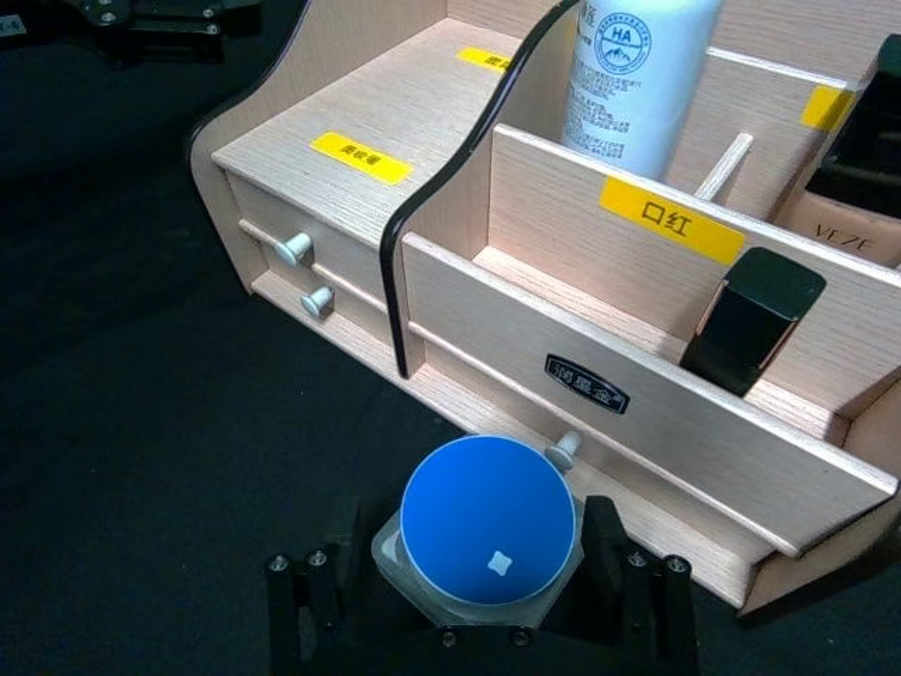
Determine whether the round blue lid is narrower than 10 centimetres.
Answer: yes
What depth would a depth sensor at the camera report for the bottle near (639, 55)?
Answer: 17.3 centimetres
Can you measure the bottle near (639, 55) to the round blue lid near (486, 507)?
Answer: 14.9 centimetres
